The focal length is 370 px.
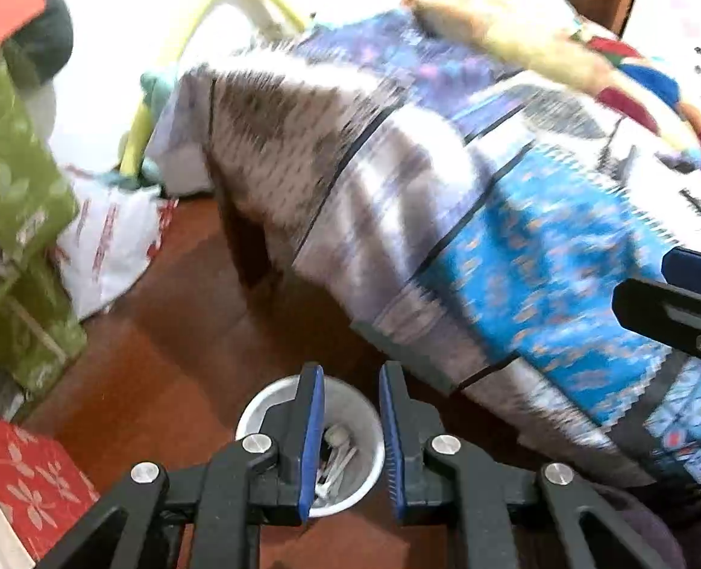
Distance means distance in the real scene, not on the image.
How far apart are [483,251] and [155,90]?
79.6cm

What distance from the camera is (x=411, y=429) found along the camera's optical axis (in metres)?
0.086

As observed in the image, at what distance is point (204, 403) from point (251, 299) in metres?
0.236

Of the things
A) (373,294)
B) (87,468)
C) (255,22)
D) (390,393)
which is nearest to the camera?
(390,393)

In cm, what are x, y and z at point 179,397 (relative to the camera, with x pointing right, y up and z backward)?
(-32.0, -21.2, -61.7)

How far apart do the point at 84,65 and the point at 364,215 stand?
0.833 meters

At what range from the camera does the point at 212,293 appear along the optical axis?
0.747 m

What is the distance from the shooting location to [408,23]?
22.37 inches

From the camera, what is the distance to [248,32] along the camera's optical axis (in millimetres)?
933

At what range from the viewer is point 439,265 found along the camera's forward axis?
0.309 meters

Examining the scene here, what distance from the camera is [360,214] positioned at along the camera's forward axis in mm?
317

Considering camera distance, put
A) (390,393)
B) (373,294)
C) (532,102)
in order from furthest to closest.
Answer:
(532,102)
(373,294)
(390,393)

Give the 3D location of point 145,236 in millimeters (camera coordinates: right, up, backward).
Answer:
(-461, 108, -737)

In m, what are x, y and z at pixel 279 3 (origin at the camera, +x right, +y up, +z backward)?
(-0.221, 0.871, -0.891)

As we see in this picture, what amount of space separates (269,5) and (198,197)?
0.670 m

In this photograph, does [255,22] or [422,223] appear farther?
[255,22]

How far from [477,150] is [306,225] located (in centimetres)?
17.9

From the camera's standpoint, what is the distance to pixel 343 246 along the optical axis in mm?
333

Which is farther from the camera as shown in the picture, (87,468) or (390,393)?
(87,468)

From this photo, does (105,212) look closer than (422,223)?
No

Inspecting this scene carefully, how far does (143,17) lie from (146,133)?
1.056ft

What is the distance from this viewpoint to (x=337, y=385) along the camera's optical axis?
0.463m

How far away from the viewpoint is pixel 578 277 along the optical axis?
283mm
